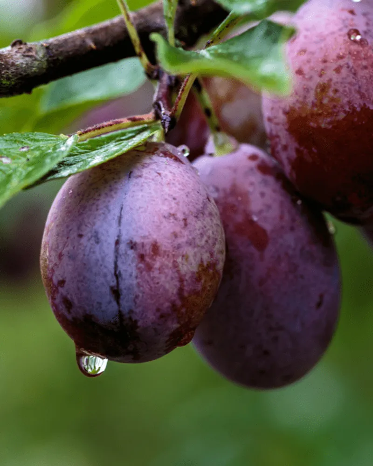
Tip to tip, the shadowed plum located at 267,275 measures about 5 cm.
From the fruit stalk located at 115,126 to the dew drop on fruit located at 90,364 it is 4 cm.
